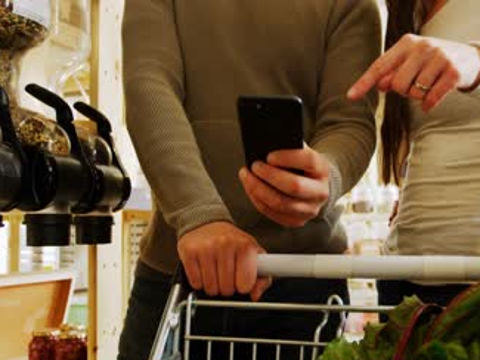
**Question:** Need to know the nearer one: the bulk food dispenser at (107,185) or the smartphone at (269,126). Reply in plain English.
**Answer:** Checking the bulk food dispenser at (107,185) against the smartphone at (269,126), the one with less depth is the smartphone.

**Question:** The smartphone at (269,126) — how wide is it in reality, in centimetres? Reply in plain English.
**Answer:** From the image, the width of the smartphone at (269,126) is estimated at 8.4 centimetres.

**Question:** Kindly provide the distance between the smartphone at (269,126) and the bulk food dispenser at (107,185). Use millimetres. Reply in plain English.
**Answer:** A string stretched from the smartphone at (269,126) to the bulk food dispenser at (107,185) would measure 338 millimetres.

